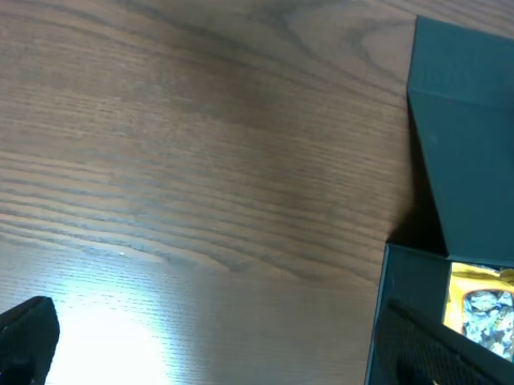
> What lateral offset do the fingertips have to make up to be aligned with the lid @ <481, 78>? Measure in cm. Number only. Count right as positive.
+29.5
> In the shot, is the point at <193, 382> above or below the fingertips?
below
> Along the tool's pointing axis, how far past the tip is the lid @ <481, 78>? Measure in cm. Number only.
32.6
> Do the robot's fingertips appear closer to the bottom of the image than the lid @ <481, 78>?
yes
